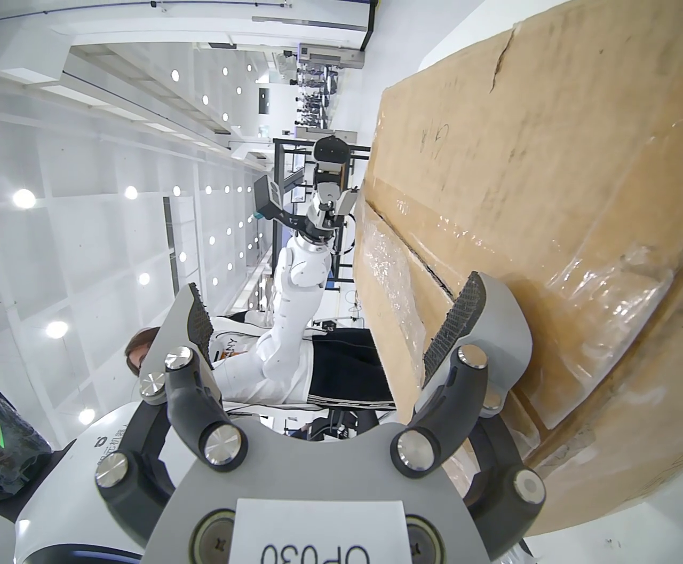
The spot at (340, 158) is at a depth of 41.2 centimetres.
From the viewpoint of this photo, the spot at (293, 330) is 64.1 centimetres away.
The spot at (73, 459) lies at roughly 37.1 centimetres from the camera.
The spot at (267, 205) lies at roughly 39.2 centimetres from the camera.
